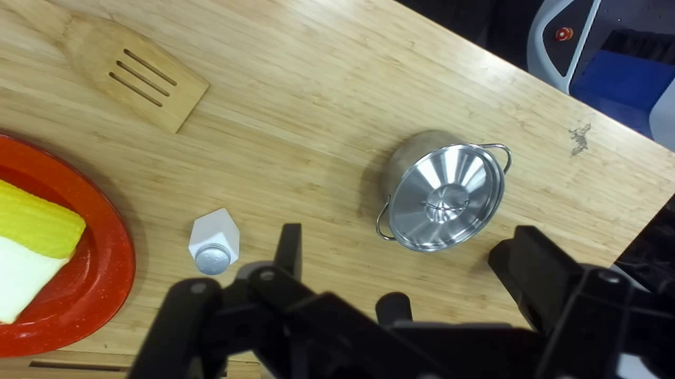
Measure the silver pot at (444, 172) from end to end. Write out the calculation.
Real size ~ 12.3 cm
Edges: (428, 252), (454, 136)
Size in the image = sqrt((454 - 428)**2 + (252 - 136)**2) = 119 px
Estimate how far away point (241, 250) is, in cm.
43.2
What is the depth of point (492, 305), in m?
0.572
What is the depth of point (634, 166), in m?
0.497
